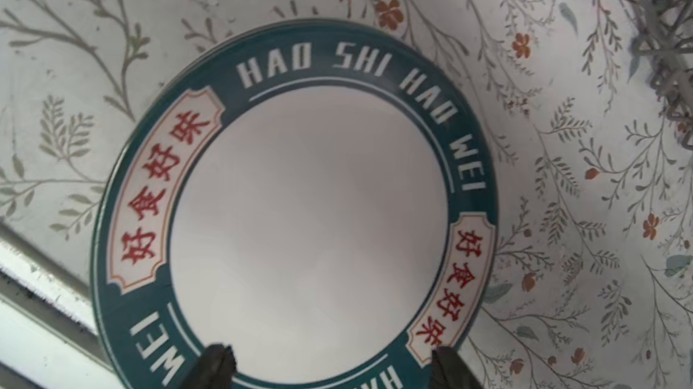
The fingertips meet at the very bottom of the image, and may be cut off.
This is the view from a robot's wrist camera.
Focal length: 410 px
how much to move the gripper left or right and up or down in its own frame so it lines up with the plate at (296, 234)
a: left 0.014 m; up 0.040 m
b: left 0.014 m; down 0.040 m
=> b: left 0.014 m; down 0.040 m
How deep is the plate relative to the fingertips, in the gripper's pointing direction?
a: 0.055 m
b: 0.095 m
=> b: 0.095 m
